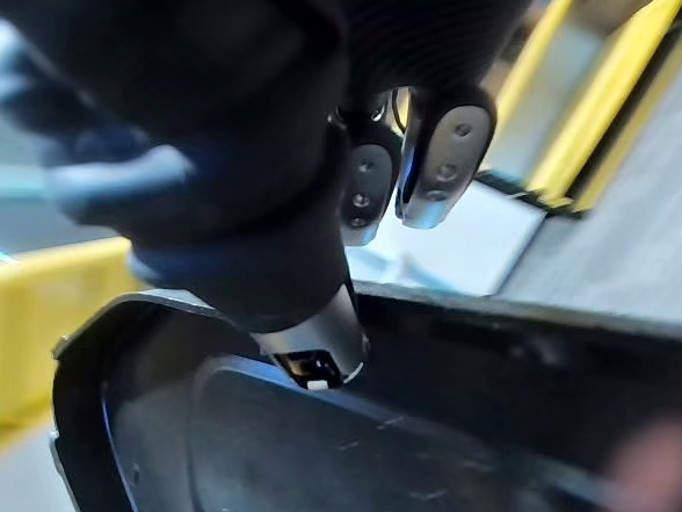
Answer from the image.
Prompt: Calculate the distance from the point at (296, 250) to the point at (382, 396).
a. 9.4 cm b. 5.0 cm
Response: a

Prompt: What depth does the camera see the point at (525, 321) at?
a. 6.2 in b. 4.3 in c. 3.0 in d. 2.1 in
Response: b

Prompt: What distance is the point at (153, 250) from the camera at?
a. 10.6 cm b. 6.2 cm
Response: b

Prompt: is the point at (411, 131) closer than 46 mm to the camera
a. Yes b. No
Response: b

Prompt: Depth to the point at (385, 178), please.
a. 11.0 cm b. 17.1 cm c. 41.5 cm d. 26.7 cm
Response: a

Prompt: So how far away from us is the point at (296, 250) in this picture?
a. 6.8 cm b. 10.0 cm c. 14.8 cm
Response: a

